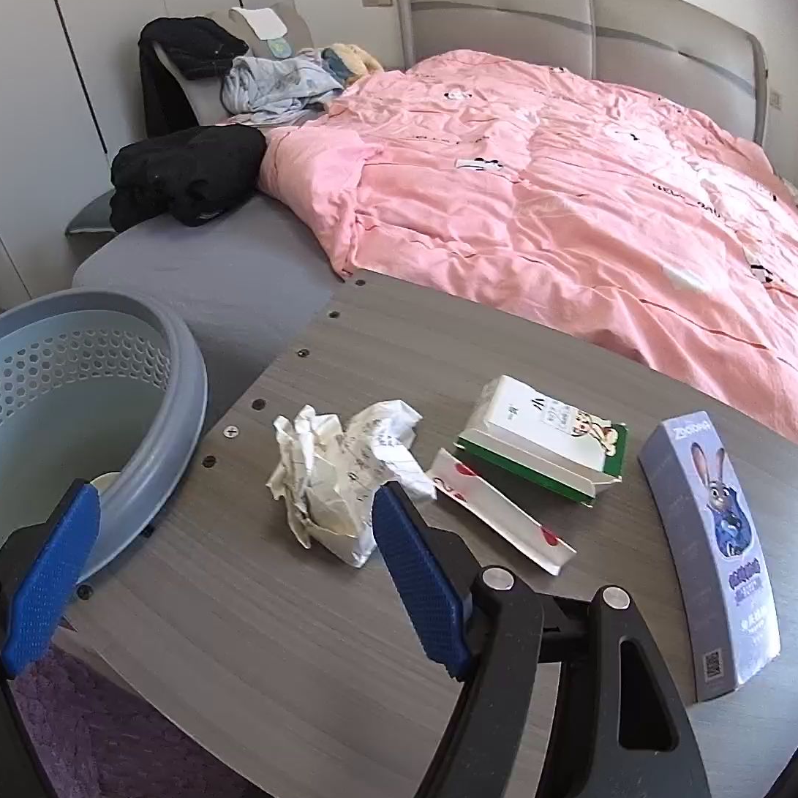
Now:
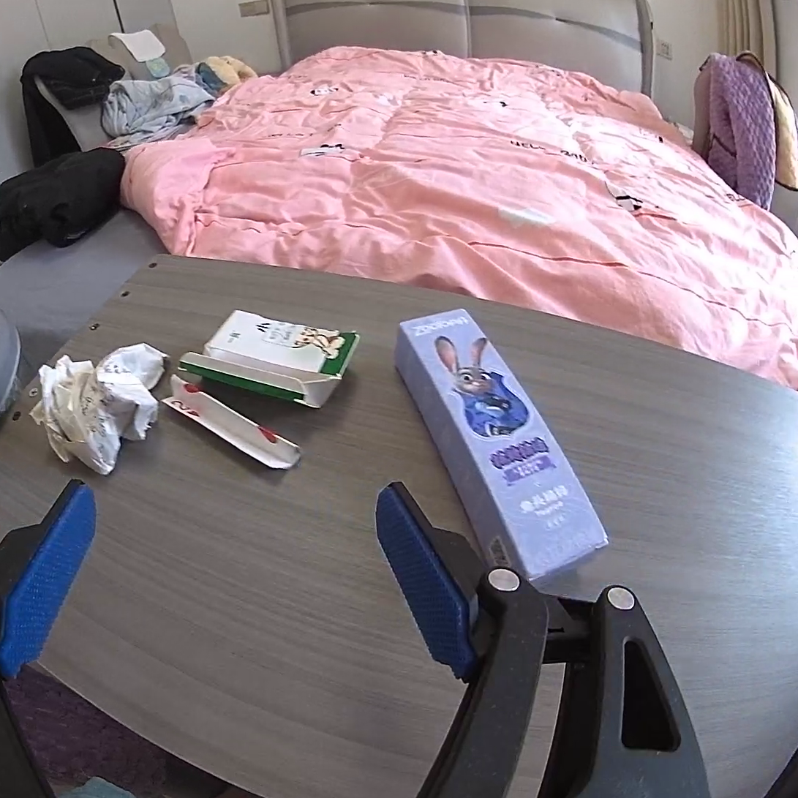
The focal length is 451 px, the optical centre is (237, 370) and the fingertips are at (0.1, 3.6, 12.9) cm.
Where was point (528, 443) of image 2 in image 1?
[750, 564]
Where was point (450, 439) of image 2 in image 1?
[697, 553]
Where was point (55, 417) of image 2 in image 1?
[307, 494]
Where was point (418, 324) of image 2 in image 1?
[677, 425]
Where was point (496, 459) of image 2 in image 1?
[732, 580]
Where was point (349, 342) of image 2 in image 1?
[622, 437]
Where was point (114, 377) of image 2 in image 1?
[391, 453]
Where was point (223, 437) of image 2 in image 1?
[497, 531]
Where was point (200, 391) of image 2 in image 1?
[474, 474]
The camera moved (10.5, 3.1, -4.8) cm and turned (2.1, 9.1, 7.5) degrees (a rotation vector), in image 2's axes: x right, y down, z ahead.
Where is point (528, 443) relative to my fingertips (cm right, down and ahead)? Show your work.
In image 1: (750, 564)
Lens distortion: too large to triangulate
Depth by eye ≈ 16.3 cm
Right of the camera ≈ 12.6 cm
Down from the camera ≈ 3.2 cm
Offset = (right, down, depth) - fingertips = (12.6, 3.2, 16.3) - (0.1, 3.6, 12.9) = (12.5, -0.4, 3.4) cm
Between the fingers? no
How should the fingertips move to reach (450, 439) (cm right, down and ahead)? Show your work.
In image 1: (697, 553)
Lens distortion: too large to triangulate
Depth by eye ≈ 18.6 cm
Right of the camera ≈ 9.7 cm
Down from the camera ≈ 3.1 cm
Offset = (right, down, depth) - fingertips = (9.7, 3.1, 18.6) - (0.1, 3.6, 12.9) = (9.6, -0.5, 5.7) cm
Between the fingers? no
